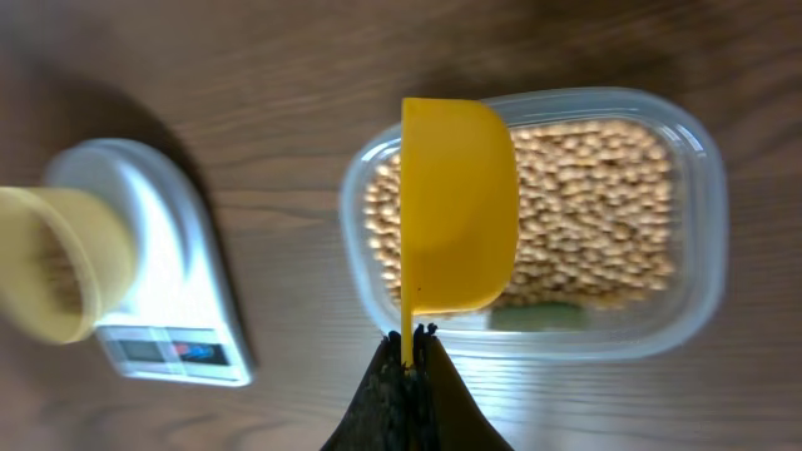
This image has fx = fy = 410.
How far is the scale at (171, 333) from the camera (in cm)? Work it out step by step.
Actual size ~ 22.0 cm
Edge pixels: (106, 139), (188, 381)
Apparent size = sqrt((188 - 106)**2 + (381 - 139)**2) = 256 px
Depth = focal length * actual size / apparent size = 410 * 22.0 / 256 = 35.2 cm
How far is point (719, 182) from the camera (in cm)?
15.0
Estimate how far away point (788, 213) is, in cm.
20.5
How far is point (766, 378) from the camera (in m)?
0.230
